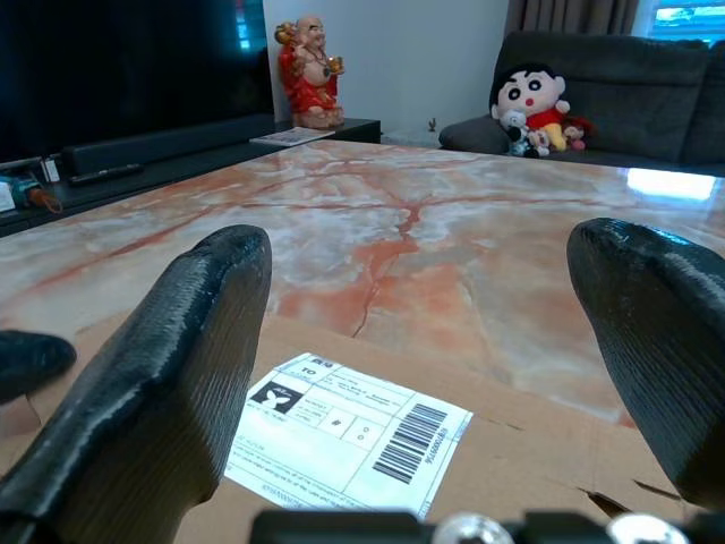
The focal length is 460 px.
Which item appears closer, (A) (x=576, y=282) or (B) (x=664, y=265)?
(B) (x=664, y=265)

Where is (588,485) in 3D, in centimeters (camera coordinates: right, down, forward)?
(9.2, 8.9, 18.4)

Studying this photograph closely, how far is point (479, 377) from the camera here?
0.807 feet

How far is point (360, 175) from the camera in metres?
0.633

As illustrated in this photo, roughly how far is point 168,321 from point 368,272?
30.3 centimetres

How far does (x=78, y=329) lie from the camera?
0.974 ft

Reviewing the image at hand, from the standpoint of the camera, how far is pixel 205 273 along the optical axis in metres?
0.069

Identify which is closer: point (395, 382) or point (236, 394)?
point (236, 394)

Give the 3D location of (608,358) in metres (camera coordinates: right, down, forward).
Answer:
(0.049, 0.019, 0.090)

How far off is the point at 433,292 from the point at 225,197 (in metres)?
0.325

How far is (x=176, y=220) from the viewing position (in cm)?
48.8

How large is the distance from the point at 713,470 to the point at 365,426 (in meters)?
0.162

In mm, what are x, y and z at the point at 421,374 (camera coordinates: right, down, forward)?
(34, 60, 250)

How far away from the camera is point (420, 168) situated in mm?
657

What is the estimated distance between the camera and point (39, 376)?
9.29 inches

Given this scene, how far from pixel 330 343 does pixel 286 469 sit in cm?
9.2

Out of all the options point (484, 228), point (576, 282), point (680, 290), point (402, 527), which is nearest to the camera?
point (402, 527)

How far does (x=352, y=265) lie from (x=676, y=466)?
1.013ft

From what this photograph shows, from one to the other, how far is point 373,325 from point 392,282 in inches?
2.38

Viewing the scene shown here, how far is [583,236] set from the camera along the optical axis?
3.72 inches

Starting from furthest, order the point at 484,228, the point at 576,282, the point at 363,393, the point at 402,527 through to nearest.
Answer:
the point at 484,228 > the point at 363,393 > the point at 576,282 > the point at 402,527

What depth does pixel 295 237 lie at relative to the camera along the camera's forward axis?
43.2cm

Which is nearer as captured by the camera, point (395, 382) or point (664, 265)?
point (664, 265)
